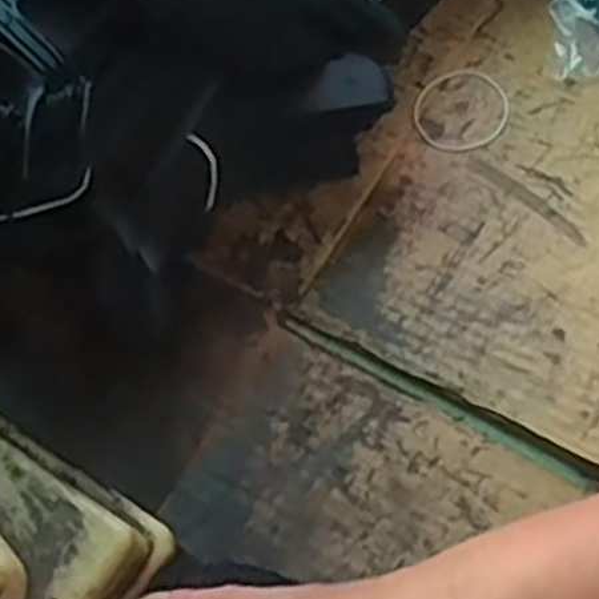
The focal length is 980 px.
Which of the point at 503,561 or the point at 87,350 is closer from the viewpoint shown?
the point at 503,561

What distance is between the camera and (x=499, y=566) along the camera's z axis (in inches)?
13.74

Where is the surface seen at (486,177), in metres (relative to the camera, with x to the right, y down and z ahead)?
(0.104, -0.068, 0.543)

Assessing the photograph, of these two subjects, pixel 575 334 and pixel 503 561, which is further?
pixel 575 334

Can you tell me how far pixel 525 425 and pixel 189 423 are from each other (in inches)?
6.45

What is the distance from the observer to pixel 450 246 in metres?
0.524

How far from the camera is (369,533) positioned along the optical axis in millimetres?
466

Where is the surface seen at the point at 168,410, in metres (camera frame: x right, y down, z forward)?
(-0.065, 0.055, 0.496)

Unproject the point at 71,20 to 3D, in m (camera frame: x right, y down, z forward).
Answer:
(-0.109, -0.133, 0.467)

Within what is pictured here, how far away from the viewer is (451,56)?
58.7 cm

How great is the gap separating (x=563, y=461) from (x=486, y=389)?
5.0cm

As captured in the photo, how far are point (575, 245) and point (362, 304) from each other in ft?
0.389

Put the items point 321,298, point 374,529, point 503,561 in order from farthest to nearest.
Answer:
point 321,298 → point 374,529 → point 503,561

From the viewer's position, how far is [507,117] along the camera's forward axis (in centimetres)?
56.1

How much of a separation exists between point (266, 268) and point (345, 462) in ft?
0.369

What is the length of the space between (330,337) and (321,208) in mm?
78

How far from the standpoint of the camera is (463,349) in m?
0.497

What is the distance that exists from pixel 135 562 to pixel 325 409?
119mm

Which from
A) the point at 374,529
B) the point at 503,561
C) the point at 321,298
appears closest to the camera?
the point at 503,561

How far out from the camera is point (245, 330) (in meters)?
0.509

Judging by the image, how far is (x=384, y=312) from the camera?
1.672 feet

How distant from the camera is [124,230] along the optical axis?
453mm
